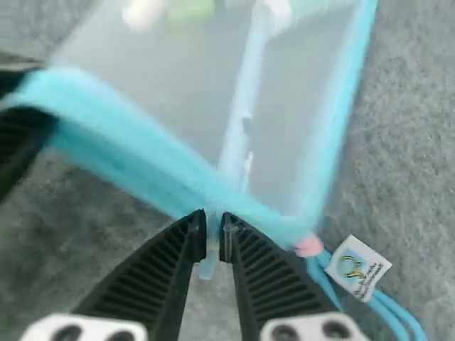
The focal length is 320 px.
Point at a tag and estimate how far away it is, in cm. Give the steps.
Position in the image: (357, 266)
Endpoints: (334, 251), (376, 282)
Span in pixels = sqrt((376 - 334)**2 + (282 - 251)**2) = 52 px
Actual span ~ 3.3 cm
Distance from the camera = focal length * actual span / span in pixels = 320 * 3.3 / 52 = 20.3 cm
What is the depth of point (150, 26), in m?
0.19
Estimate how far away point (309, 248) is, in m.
0.18
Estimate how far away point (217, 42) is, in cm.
19.5
